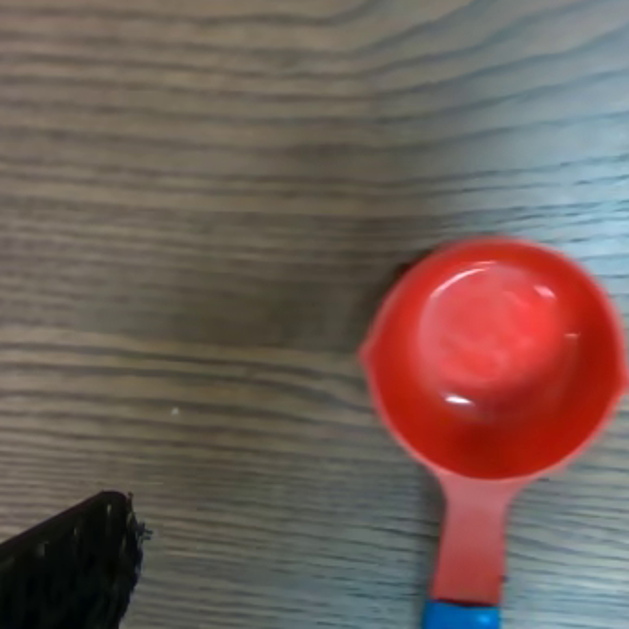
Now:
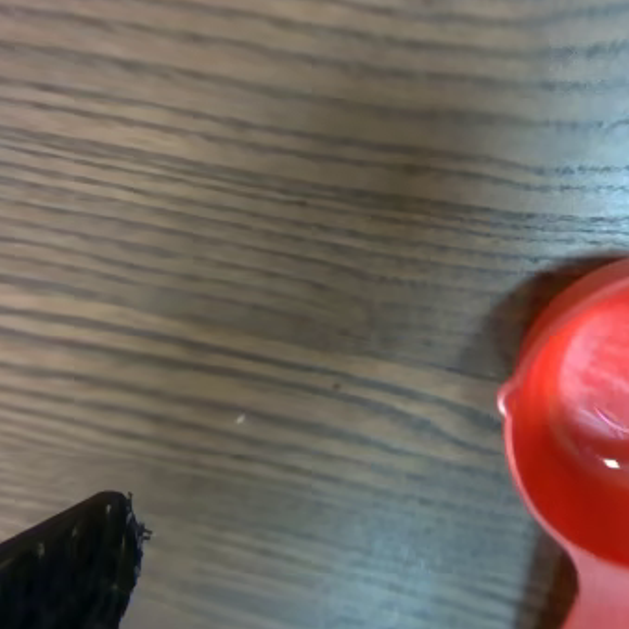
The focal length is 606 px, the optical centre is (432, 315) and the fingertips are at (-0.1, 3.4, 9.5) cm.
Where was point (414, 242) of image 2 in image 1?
[298, 250]
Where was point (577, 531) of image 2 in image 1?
[443, 458]
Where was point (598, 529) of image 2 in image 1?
[458, 454]
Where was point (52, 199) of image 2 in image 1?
[0, 247]
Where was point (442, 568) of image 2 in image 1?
[355, 514]
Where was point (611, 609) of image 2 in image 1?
[473, 512]
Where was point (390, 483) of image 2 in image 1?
[304, 448]
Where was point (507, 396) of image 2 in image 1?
[366, 354]
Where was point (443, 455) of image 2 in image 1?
[344, 420]
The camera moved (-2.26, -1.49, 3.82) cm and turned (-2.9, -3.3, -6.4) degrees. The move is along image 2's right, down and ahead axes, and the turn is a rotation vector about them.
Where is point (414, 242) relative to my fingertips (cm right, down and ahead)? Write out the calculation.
Match in image 1: (298, 250)
Lens distortion: small
Corrected for the turn = (298, 250) rotated by (2.9, 3.3, 6.4) degrees = (343, 207)
Shift in x = 343 - 414 = -71 px
Pixels from centre = 343 - 432 = -89 px
Depth = (focal length * move right - pixels from centre * move ahead) / shift = (606 * (-2.26) - (-89) * 3.82) / (-71) = (-1369.56 - (-339.98)) / (-71) = -1029.58 / (-71) = 14.5 cm
Right of the camera = (x - centre x) * depth / focal length = (414 - 432) * 14.5 / 606 = -0.4 cm
Down from the camera = (y - centre y) * depth / focal length = (242 - 315) * 14.5 / 606 = -1.7 cm
Offset = (right, down, depth) - fingertips = (-0.4, -1.7, 14.5) - (-0.1, 3.4, 9.5) = (-0.3, -5.1, 5.0) cm
Between the fingers? no
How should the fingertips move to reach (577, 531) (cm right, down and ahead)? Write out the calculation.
Match in image 1: (443, 458)
Lens distortion: small
Corrected for the turn = (443, 458) rotated by (2.9, 3.3, 6.4) degrees = (463, 429)
Shift in x = 463 - 577 = -114 px
Pixels from centre = 463 - 432 = 31 px
Depth = (focal length * move right - pixels from centre * move ahead) / shift = (606 * (-2.26) - 31 * 3.82) / (-114) = (-1369.56 - 118.42) / (-114) = -1487.98 / (-114) = 13.1 cm
Right of the camera = (x - centre x) * depth / focal length = (577 - 432) * 13.1 / 606 = 3.1 cm
Down from the camera = (y - centre y) * depth / focal length = (531 - 315) * 13.1 / 606 = 4.7 cm
Offset = (right, down, depth) - fingertips = (3.1, 4.7, 13.1) - (-0.1, 3.4, 9.5) = (3.2, 1.3, 3.6) cm
Between the fingers? no
